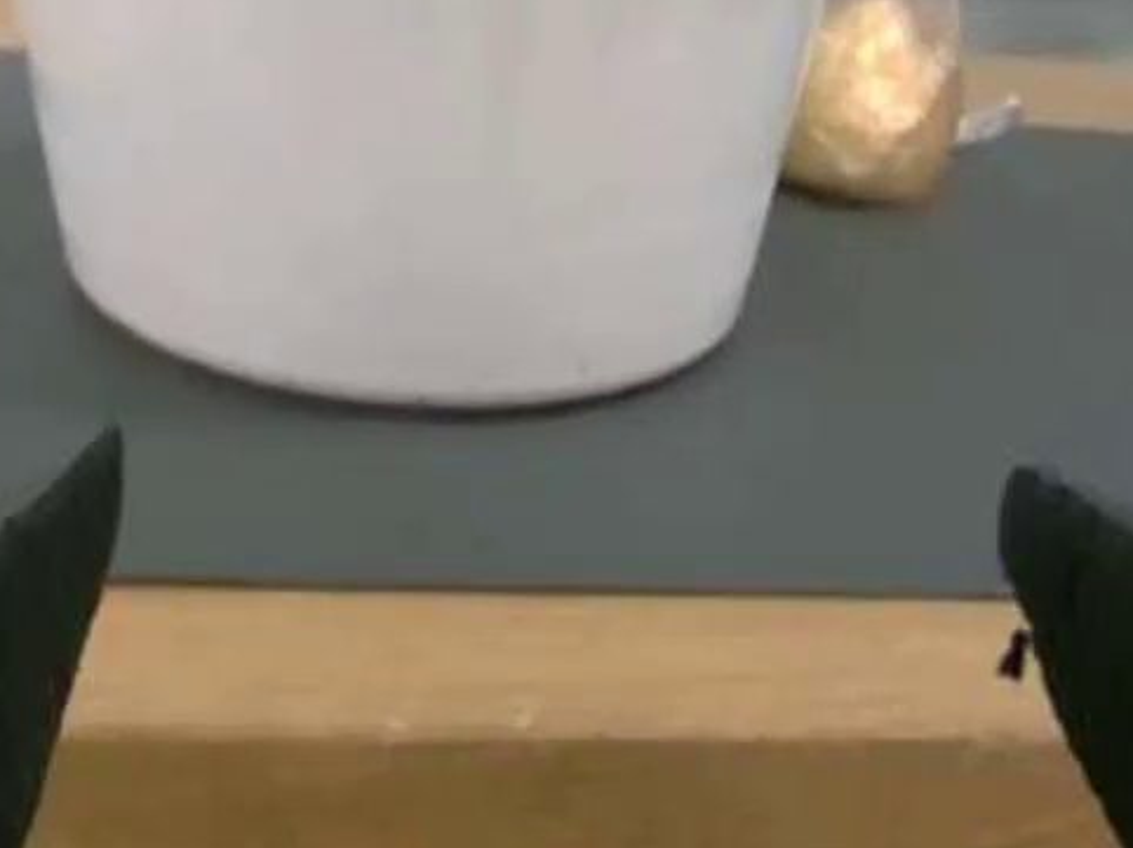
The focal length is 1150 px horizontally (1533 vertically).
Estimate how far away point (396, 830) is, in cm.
20.0
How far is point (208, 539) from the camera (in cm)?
23.2
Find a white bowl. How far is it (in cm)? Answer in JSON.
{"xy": [419, 95], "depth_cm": 23.7}
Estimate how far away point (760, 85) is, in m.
0.275
